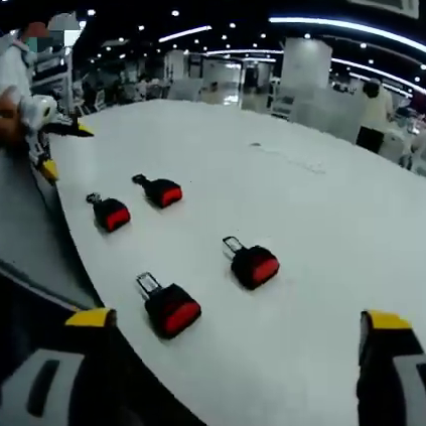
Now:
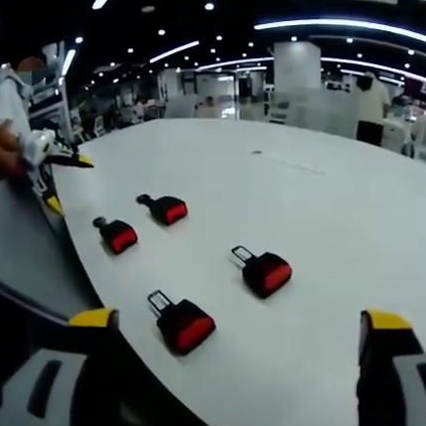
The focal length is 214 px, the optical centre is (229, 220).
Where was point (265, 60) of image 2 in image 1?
[275, 53]
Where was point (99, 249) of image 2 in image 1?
[91, 225]
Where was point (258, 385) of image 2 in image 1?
[240, 375]
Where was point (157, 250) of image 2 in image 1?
[150, 231]
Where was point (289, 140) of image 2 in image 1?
[290, 136]
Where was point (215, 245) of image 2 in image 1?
[207, 233]
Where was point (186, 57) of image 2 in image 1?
[196, 41]
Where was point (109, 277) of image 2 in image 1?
[100, 256]
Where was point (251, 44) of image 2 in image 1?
[263, 36]
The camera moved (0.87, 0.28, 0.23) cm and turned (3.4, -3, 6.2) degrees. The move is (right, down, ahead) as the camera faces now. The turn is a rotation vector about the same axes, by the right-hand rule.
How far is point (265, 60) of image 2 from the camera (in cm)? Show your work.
In image 1: (275, 53)
Lens distortion: too large to triangulate
Depth ≈ 460.6 cm
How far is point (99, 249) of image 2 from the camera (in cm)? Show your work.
In image 1: (91, 225)
Lens distortion: too large to triangulate
Depth ≈ 32.9 cm
